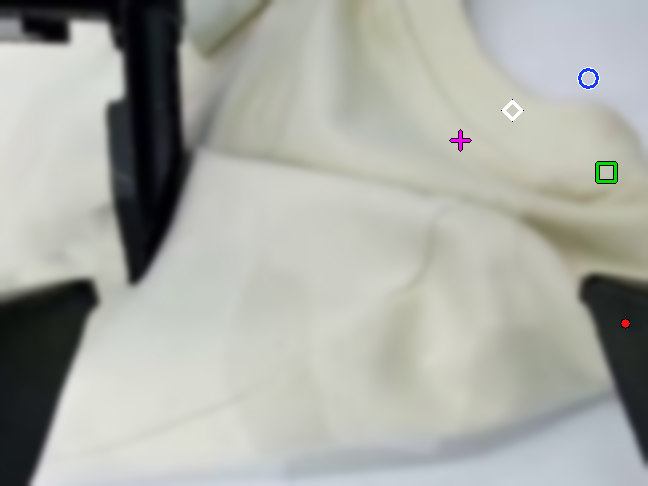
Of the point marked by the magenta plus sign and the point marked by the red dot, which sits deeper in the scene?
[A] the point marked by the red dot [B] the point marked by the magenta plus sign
B
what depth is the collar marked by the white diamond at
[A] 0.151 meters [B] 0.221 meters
A
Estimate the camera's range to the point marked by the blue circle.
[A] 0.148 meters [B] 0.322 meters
A
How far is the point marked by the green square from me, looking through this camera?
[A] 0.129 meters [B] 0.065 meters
A
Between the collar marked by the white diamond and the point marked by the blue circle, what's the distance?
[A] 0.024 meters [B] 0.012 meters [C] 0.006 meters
A
